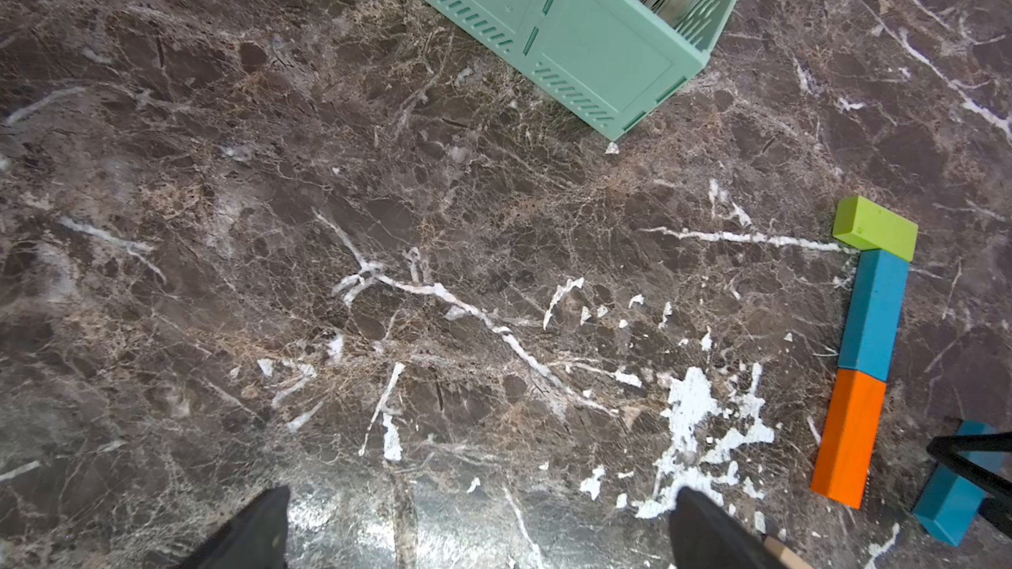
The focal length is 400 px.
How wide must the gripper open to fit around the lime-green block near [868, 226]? 3.3 centimeters, roughly.
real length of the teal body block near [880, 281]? Somewhere around 8.9 centimeters.
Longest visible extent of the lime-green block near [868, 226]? Somewhere around 6.3 centimeters.
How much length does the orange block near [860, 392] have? It comes to about 8.8 centimeters.
